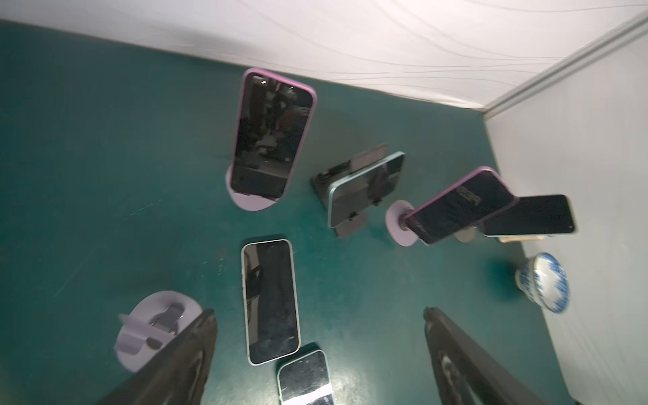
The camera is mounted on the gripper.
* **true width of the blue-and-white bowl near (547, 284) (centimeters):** 12.6
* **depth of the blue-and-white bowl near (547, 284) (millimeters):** 537
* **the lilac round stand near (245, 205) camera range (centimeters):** 34.6
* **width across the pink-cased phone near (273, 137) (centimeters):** 7.0
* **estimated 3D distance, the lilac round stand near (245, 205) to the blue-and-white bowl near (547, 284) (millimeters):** 701
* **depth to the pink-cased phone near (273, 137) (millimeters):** 249
